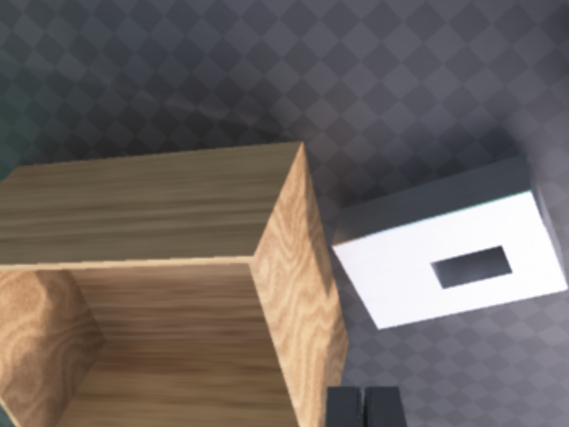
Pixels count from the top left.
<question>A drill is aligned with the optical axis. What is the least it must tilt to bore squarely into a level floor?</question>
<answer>37°</answer>
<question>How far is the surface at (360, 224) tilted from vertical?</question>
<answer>0°</answer>
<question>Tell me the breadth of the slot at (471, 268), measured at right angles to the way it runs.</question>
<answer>13 mm</answer>
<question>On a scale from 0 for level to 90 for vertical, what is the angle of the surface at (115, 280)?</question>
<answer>0°</answer>
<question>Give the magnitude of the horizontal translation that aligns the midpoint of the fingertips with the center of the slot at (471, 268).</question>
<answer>53 mm</answer>
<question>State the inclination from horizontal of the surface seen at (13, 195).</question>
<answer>90°</answer>
